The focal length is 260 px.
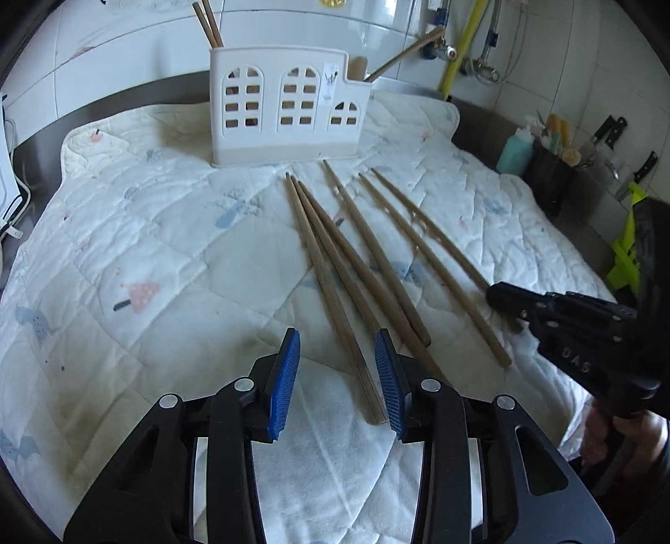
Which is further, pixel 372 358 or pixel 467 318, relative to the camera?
pixel 467 318

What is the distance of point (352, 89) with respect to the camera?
24.9cm

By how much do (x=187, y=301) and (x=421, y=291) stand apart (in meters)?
0.156

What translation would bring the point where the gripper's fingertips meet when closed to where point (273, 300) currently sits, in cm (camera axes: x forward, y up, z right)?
(2.1, 1.7, -3.9)

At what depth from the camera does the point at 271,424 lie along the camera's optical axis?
2.51 inches

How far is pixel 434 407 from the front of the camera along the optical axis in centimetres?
6.5

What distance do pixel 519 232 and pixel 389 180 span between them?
0.181 m

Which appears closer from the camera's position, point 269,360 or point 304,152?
point 269,360

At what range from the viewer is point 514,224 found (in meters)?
0.274

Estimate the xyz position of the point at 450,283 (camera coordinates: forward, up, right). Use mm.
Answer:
(181, -9, 85)

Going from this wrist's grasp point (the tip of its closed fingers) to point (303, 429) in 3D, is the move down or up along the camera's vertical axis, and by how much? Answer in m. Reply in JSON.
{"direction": "down", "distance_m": 0.040}

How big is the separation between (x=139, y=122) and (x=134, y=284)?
31.6cm

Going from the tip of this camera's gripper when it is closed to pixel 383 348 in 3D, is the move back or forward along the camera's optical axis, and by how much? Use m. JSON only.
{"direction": "back", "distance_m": 0.028}

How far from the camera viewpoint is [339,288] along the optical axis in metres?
0.166

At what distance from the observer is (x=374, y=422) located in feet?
0.362

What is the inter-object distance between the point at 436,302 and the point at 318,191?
0.506 ft

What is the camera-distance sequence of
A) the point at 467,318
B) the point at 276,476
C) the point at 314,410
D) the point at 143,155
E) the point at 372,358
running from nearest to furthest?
the point at 276,476 → the point at 314,410 → the point at 372,358 → the point at 467,318 → the point at 143,155

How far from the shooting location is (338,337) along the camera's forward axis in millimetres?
142

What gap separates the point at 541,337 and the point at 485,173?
0.381 meters

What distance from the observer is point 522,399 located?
0.120m

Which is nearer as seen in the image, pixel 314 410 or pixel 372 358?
pixel 314 410

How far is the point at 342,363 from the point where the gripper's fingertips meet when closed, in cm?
1.5

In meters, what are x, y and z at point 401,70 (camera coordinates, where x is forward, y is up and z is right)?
(0.382, 0.393, 0.125)

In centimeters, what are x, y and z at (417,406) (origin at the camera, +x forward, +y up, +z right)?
(7.0, -4.3, 2.5)

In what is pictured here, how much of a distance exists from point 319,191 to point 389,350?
0.188m

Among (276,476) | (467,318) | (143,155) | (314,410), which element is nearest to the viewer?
(276,476)

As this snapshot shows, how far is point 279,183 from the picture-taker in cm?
24.7
